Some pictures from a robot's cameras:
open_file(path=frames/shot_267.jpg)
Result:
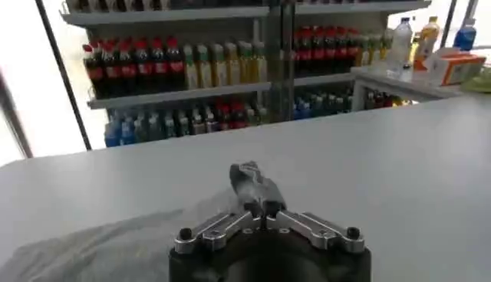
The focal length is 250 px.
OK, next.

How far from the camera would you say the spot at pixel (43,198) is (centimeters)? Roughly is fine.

38

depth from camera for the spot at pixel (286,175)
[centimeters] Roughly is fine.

41

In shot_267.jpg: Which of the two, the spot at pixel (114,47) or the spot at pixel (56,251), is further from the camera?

spot at pixel (114,47)

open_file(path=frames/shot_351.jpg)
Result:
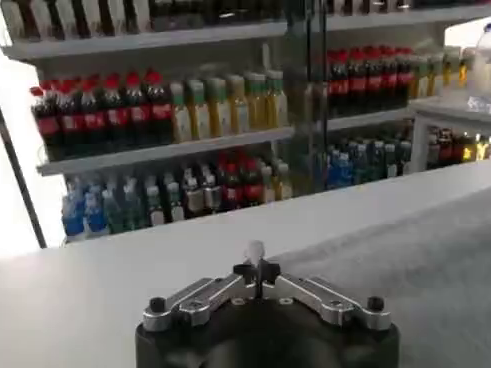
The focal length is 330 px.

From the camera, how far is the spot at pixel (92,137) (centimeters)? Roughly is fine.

108

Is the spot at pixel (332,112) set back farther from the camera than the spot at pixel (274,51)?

No

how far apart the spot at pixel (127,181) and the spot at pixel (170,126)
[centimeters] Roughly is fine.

27

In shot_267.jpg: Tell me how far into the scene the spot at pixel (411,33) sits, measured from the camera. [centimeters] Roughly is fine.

102

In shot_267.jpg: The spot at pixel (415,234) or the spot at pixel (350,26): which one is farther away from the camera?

spot at pixel (350,26)

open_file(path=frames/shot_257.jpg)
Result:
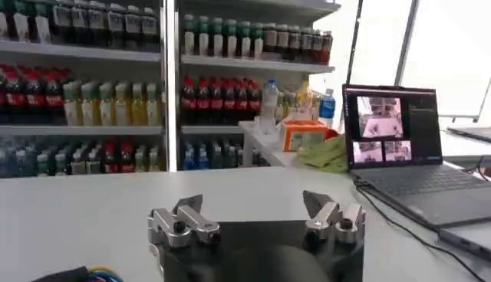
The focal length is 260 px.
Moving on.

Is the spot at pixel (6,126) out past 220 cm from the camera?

No

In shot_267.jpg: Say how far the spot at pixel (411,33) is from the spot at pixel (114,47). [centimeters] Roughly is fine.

130

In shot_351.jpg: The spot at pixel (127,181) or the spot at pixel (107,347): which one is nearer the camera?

spot at pixel (107,347)

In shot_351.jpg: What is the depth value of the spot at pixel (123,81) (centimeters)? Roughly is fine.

116

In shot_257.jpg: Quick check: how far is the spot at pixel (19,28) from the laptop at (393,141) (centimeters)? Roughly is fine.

151

